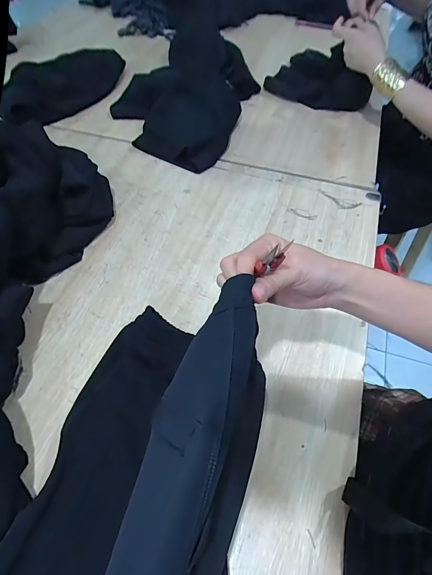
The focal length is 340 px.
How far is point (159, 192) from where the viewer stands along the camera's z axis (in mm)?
644

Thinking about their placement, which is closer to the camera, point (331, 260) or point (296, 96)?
point (331, 260)

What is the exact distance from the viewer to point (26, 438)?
0.389 m

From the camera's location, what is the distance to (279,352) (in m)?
0.452

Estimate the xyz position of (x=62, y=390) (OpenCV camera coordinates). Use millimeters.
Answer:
(-193, 129, 424)

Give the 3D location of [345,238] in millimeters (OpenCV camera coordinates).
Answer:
(223, -85, 574)

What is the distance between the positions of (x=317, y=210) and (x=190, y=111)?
0.386 m

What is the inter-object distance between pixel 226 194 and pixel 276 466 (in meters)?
0.464

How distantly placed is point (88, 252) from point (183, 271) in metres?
0.163

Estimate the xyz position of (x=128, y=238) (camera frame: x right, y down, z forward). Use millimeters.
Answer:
(-149, -85, 575)

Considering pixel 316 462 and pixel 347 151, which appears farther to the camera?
pixel 347 151

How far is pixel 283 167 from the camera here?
0.692 m

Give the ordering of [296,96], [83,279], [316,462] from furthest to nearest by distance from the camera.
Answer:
[296,96] > [83,279] > [316,462]

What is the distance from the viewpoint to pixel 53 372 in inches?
17.19

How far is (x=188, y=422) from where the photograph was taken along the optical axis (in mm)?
236

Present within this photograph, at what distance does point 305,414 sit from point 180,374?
21.3 cm

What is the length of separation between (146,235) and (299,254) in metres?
0.340

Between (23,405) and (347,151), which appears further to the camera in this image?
(347,151)

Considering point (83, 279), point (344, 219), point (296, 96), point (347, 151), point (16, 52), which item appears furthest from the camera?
point (16, 52)

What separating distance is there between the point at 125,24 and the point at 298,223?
3.526ft

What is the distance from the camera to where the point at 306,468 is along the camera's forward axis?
37.2 cm

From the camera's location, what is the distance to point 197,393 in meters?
0.246

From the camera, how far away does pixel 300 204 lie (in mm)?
621
